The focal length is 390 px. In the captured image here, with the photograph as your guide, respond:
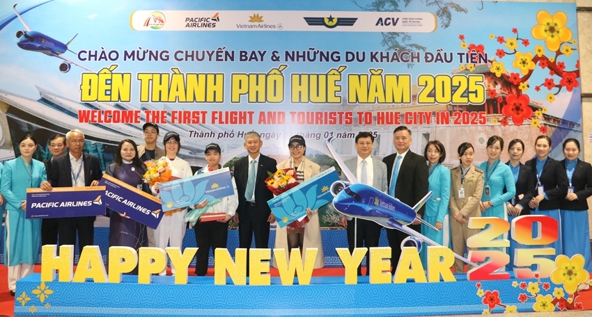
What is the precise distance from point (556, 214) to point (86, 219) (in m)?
4.58

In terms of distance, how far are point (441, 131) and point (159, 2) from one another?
3.39 metres

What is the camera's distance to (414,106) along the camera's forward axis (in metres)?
4.30

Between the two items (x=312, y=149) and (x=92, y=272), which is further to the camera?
(x=312, y=149)

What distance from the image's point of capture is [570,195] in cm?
380

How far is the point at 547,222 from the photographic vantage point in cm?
338

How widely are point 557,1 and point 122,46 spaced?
482 centimetres

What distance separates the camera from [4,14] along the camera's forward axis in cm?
431

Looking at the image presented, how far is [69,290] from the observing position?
3176mm

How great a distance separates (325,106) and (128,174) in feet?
6.90

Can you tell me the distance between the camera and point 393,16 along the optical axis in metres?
4.33

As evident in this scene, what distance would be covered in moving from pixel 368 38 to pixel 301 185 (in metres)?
1.93

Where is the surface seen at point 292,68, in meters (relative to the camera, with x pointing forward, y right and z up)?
(4.29, -0.03, 0.98)

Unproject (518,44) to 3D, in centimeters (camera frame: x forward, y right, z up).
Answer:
(434, 245, 126)

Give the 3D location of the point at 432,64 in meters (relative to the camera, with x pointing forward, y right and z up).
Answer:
(4.31, 1.50, 1.03)

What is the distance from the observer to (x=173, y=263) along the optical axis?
3.20 meters

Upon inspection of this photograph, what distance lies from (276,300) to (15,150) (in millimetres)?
3326

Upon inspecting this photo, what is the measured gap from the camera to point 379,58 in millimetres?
4309

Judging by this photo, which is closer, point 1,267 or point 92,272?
point 92,272

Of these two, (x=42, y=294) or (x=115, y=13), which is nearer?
(x=42, y=294)

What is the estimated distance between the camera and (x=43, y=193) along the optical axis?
136 inches
